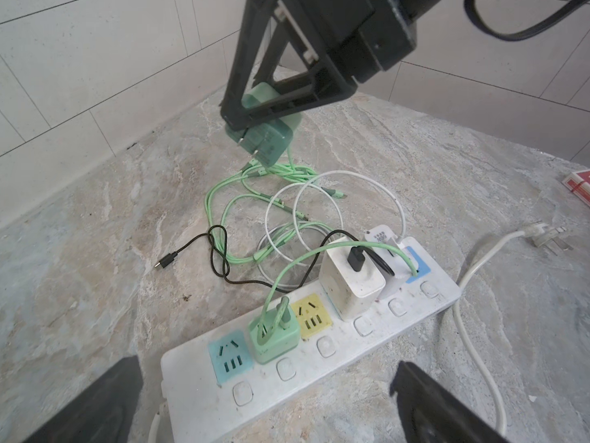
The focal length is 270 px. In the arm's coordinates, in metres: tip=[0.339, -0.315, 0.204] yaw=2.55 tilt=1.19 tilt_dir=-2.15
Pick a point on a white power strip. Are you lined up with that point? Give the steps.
White power strip: at (211, 408)
Where the gripper would land, going straight down: (273, 432)
Error right in the picture ≈ -0.051 m
Error up in the picture ≈ 0.014 m
Picture right, in the arm's axes = (cos(yaw), sin(yaw)) = (cos(2.55), sin(2.55)) = (-0.830, 0.558)
Picture up, in the arm's axes = (-sin(yaw), cos(yaw)) = (-0.558, -0.830)
Move = error right * picture right + error up * picture up = -0.051 * (-0.830, 0.558) + 0.014 * (-0.558, -0.830) = (0.035, -0.040) m
Target = tip + move = (0.339, -0.315) + (0.035, -0.040) = (0.374, -0.355) m
Length of the move = sqrt(0.035^2 + (-0.040)^2) = 0.053 m
Lined up (within 0.02 m)? 0.053 >= 0.02, so no
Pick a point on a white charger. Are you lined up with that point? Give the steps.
White charger: at (352, 288)
Where the gripper would land, going straight down: (273, 432)
Error right in the picture ≈ 0.070 m
Error up in the picture ≈ 0.083 m
Picture right, in the arm's axes = (cos(yaw), sin(yaw)) = (cos(2.55), sin(2.55)) = (-0.830, 0.558)
Picture up, in the arm's axes = (-sin(yaw), cos(yaw)) = (-0.558, -0.830)
Move = error right * picture right + error up * picture up = 0.070 * (-0.830, 0.558) + 0.083 * (-0.558, -0.830) = (-0.104, -0.030) m
Target = tip + move = (0.339, -0.315) + (-0.104, -0.030) = (0.235, -0.345) m
Length of the move = sqrt((-0.104)^2 + (-0.030)^2) = 0.108 m
Lined up (within 0.02 m)? 0.108 >= 0.02, so no
